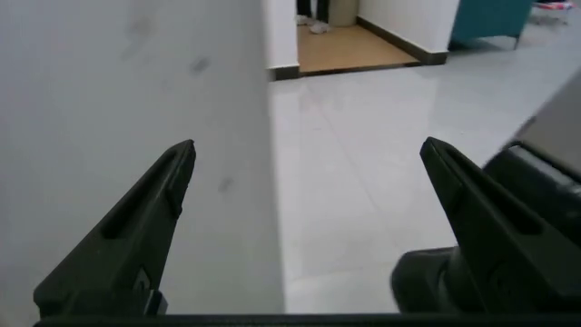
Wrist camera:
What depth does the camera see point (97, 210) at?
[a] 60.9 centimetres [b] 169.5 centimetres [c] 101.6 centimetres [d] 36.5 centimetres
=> d
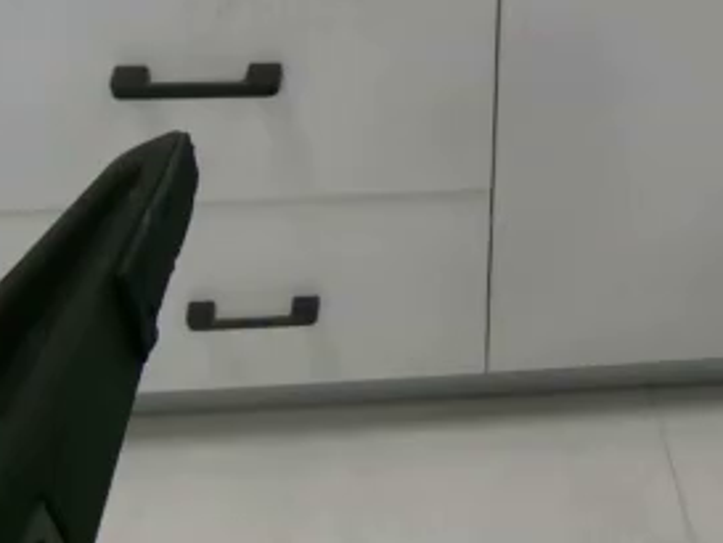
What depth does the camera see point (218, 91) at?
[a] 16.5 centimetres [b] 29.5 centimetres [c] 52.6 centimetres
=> c
